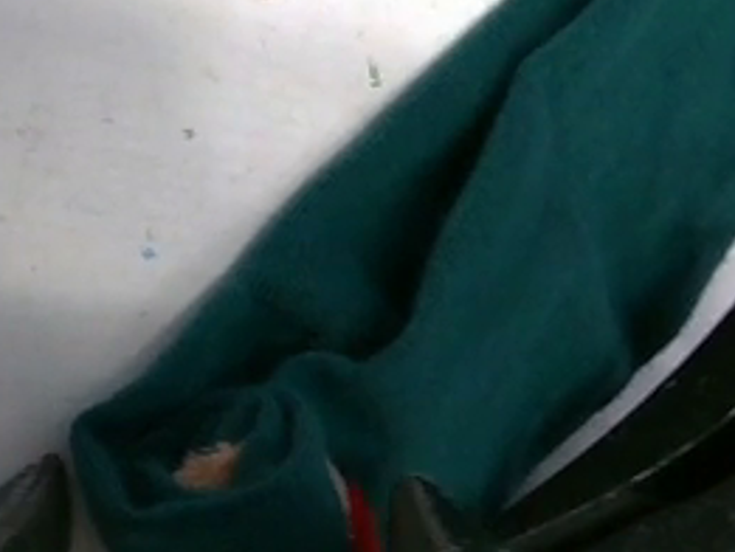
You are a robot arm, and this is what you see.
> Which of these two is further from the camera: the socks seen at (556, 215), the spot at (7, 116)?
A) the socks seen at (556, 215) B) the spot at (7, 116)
A)
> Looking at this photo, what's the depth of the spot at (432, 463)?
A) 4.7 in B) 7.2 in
B)
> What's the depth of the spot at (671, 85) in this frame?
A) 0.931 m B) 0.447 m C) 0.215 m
C)
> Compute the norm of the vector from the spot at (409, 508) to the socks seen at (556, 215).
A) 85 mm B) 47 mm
A)
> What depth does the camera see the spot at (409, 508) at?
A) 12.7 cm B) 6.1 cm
A)
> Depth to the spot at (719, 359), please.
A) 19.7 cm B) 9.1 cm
A)
